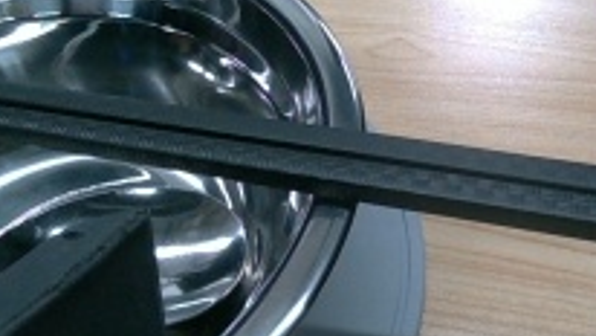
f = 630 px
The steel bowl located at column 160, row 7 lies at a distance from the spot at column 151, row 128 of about 0.064 m.
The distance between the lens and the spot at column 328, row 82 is 0.122 m.
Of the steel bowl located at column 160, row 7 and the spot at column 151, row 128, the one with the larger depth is the steel bowl located at column 160, row 7.
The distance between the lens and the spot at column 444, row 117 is 0.183 m.
